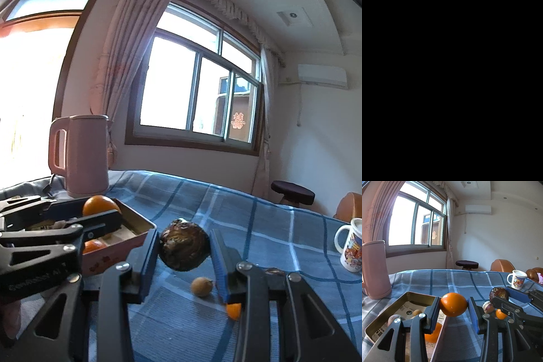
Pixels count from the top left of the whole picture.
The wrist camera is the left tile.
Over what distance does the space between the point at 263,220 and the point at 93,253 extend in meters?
0.353

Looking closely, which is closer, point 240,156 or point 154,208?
point 154,208

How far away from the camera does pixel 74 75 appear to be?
2.652ft

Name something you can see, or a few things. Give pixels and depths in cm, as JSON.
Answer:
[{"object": "dark fruit", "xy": [183, 245], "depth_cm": 10.8}]

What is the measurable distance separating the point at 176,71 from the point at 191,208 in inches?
56.35

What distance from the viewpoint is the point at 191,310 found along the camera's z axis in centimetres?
15.6

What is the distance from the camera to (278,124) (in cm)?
224.6

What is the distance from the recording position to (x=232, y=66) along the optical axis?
1606 millimetres

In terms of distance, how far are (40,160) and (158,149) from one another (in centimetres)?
94.4

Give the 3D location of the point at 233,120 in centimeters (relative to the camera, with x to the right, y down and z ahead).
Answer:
(66.7, -77.8, 200.6)

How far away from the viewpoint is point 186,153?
1.557 m

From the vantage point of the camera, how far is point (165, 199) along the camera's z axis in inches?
17.16

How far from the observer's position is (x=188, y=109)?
1542 millimetres

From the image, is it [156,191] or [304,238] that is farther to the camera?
[156,191]

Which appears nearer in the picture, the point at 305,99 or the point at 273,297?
the point at 273,297

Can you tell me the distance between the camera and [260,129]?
2.194m

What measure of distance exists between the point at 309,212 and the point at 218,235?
1.277 feet

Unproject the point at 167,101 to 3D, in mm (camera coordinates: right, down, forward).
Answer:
(-118, -708, 1398)
